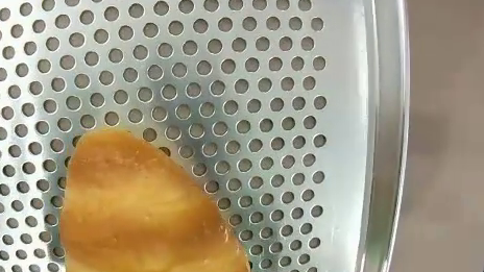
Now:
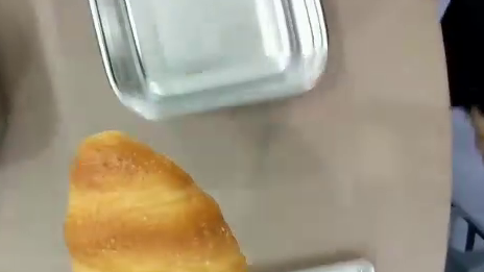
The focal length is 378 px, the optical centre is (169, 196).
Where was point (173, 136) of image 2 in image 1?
out of view
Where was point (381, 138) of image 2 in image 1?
out of view
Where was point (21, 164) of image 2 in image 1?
out of view
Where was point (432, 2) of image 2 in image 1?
out of view
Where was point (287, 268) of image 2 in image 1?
out of view
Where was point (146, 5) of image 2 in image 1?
out of view
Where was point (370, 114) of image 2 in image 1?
out of view
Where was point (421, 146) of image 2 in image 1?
out of view
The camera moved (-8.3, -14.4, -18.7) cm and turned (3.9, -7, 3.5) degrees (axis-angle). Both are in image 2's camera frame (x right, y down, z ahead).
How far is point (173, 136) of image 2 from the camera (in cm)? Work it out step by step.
In image 1: out of view, so can't triangulate
Estimated depth ≈ 26.7 cm
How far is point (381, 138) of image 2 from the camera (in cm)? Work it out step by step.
In image 1: out of view, so can't triangulate
Estimated depth ≈ 25.2 cm
